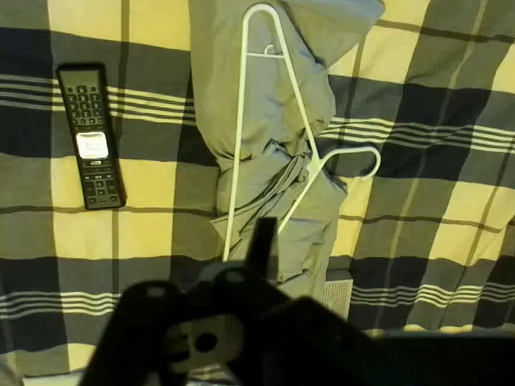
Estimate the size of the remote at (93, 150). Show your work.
Real size ≈ 19.0 cm
Opposite edges: (79, 64), (103, 207)
Apparent size = √((103 − 79)² + (207 − 64)²) = 145 px
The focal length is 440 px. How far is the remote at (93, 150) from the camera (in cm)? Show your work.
Distance from the camera = focal length × real size / apparent size = 440 × 19.0 / 145 = 57.7 cm
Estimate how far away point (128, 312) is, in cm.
9.9
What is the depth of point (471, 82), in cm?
66.6
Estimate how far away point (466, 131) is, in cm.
69.9
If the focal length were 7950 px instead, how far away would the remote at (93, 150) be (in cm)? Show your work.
Distance from the camera = focal length × real size / apparent size = 7950 × 19.0 / 145 = 1041.7 cm
